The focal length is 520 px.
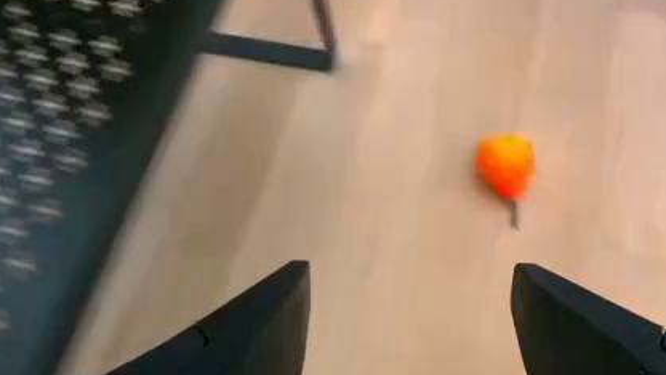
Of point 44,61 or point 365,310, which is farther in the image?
point 365,310

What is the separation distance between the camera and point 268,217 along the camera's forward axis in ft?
1.005

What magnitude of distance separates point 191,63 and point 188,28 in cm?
1.1

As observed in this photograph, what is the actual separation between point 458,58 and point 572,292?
26.6cm

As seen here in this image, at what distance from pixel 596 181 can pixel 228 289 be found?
0.712 feet

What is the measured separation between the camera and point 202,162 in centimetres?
32.7

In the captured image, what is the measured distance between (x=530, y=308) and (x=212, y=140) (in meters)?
0.269

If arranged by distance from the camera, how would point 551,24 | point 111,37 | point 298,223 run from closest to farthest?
1. point 111,37
2. point 298,223
3. point 551,24

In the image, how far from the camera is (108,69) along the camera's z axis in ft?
0.549

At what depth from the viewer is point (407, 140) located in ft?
1.028

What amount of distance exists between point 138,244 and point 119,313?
40mm

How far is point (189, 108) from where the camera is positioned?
0.344 m

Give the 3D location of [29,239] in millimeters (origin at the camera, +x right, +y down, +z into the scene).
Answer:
(-84, 15, 148)

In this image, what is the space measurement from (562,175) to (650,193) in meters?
0.048

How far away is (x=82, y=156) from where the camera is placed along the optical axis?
15.6cm

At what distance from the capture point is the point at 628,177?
28.5cm

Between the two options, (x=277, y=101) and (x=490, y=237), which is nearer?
(x=490, y=237)

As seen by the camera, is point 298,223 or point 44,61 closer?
point 44,61

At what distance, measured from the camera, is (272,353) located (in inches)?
3.07

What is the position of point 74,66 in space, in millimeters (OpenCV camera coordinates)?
(-82, -39, 170)

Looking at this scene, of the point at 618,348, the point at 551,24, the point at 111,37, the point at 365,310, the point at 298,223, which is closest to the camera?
the point at 618,348

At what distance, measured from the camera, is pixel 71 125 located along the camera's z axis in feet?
0.529

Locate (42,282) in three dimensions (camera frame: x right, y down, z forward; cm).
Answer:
(-7.8, 2.6, 14.2)
